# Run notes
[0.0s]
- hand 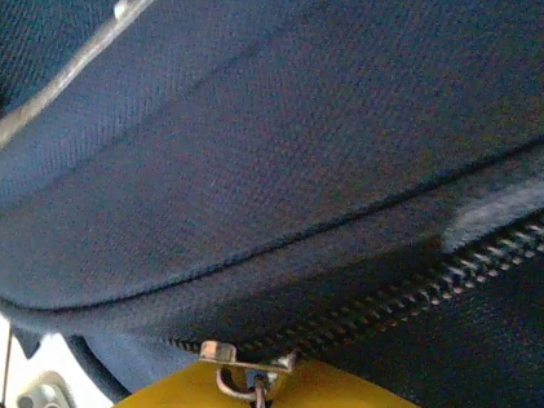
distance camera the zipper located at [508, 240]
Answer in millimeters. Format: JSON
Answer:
{"result_mm": 83}
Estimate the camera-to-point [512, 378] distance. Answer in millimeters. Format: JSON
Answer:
{"result_mm": 117}
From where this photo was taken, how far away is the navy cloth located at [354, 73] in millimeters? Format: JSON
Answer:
{"result_mm": 88}
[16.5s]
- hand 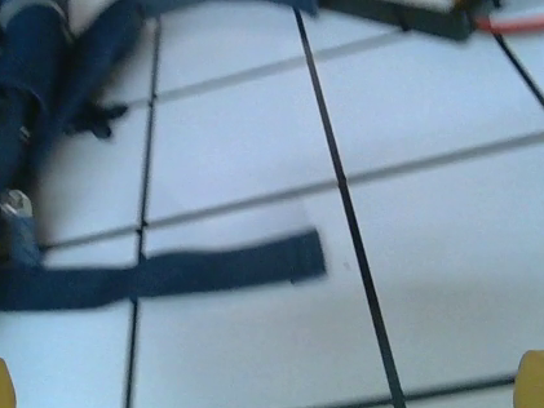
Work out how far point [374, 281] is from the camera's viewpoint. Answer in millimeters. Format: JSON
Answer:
{"result_mm": 204}
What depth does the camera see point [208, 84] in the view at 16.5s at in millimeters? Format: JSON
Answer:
{"result_mm": 311}
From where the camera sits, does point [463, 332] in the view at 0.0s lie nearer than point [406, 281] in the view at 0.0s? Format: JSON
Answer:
{"result": false}
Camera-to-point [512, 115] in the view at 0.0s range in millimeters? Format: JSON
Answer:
{"result_mm": 78}
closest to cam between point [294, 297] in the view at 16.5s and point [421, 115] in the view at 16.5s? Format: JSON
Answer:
{"result": "point [294, 297] in the view at 16.5s"}
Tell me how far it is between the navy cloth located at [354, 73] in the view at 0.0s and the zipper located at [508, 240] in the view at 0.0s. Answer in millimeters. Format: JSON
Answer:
{"result_mm": 37}
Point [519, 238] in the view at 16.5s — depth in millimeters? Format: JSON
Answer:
{"result_mm": 203}
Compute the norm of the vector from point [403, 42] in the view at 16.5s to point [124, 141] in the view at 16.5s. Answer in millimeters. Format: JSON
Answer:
{"result_mm": 171}
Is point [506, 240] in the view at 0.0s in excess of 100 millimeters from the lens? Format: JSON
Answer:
{"result": false}
